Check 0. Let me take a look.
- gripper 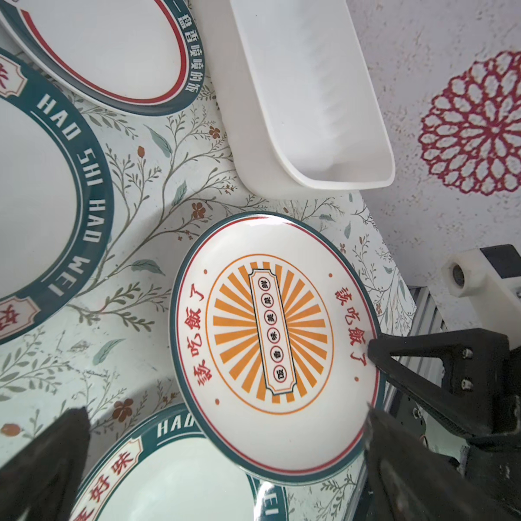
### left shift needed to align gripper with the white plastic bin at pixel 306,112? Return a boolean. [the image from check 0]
false

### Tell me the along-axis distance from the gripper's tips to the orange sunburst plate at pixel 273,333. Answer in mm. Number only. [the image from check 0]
117

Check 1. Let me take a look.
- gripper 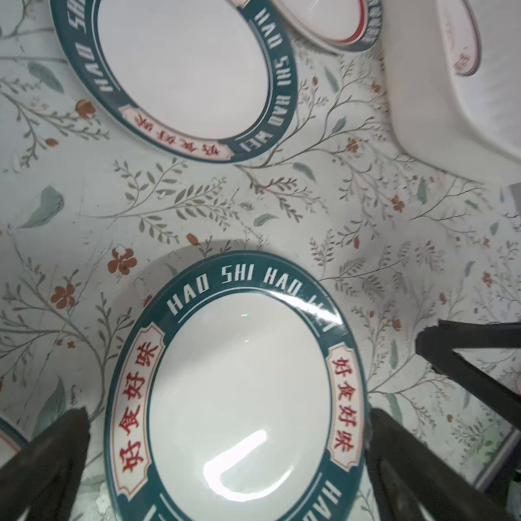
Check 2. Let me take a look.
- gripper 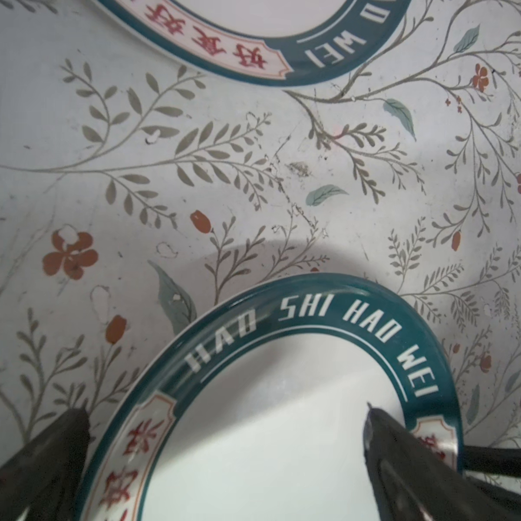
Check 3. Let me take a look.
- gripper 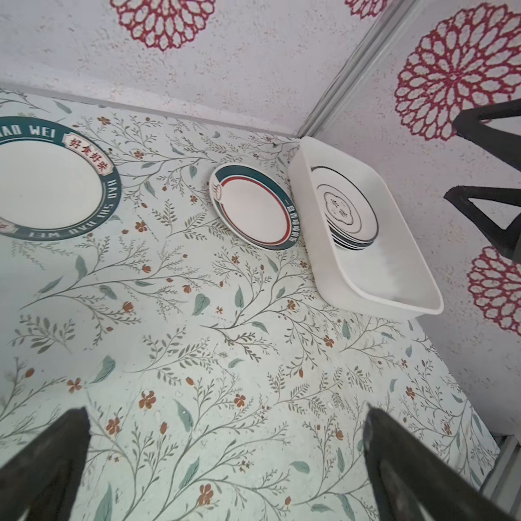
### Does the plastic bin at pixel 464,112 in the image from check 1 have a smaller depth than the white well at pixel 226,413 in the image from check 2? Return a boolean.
false

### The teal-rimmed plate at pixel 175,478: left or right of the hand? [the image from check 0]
left

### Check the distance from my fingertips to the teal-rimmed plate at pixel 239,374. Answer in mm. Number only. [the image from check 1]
104

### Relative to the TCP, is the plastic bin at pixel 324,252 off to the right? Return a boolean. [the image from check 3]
true

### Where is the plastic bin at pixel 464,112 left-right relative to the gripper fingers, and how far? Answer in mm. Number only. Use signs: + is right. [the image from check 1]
202

